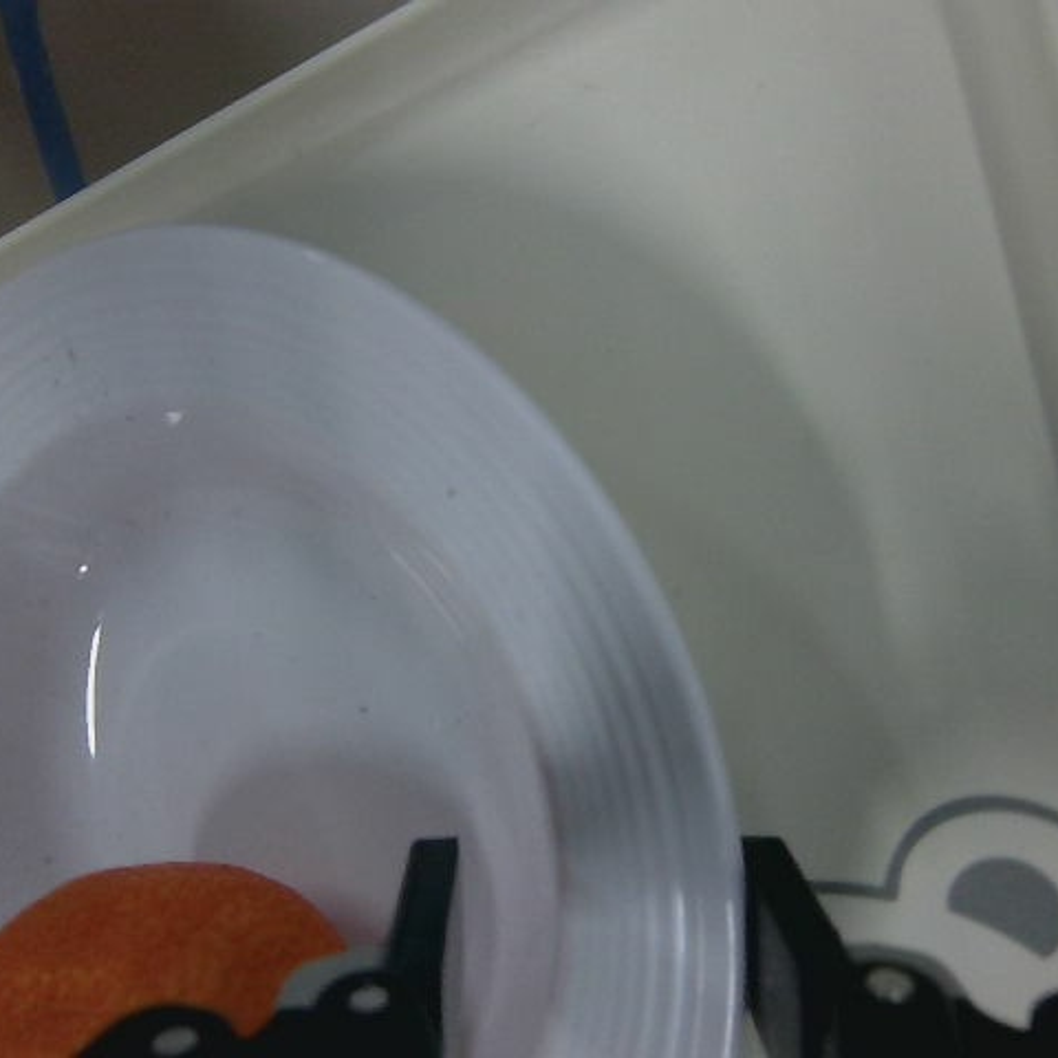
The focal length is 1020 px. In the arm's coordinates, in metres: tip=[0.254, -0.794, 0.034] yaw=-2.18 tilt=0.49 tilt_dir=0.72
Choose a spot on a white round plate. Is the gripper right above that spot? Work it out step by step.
White round plate: pixel (232, 574)
Going straight down, the gripper lands at: (612, 886)
Offset right in the picture ≈ -0.093 m
Offset up in the picture ≈ 0.051 m
Picture right, in the arm's axes = (cos(yaw), sin(yaw)) = (cos(-2.18), sin(-2.18)) = (-0.572, -0.820)
Picture up, in the arm's axes = (-sin(yaw), cos(yaw)) = (0.820, -0.572)
Move = offset right × picture right + offset up × picture up = -0.093 × (-0.572, -0.820) + 0.051 × (0.820, -0.572) = (0.095, 0.047) m
Goal = tip + move = (0.254, -0.794) + (0.095, 0.047) = (0.349, -0.747) m
Distance to move = √(0.095² + 0.047²) = 0.106 m
Lined up (within 0.02 m)? 0.106 ≥ 0.02, so no
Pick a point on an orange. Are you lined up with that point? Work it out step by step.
Orange: pixel (120, 942)
Going straight down, the gripper lands at: (612, 886)
Offset right in the picture ≈ -0.073 m
Offset up in the picture ≈ -0.008 m
Picture right, in the arm's axes = (cos(yaw), sin(yaw)) = (cos(-2.18), sin(-2.18)) = (-0.572, -0.820)
Picture up, in the arm's axes = (-sin(yaw), cos(yaw)) = (0.820, -0.572)
Move = offset right × picture right + offset up × picture up = -0.073 × (-0.572, -0.820) + (-0.008) × (0.820, -0.572) = (0.035, 0.064) m
Goal = tip + move = (0.254, -0.794) + (0.035, 0.064) = (0.289, -0.730) m
Distance to move = √(0.035² + 0.064²) = 0.073 m
Lined up (within 0.02 m)? 0.073 ≥ 0.02, so no
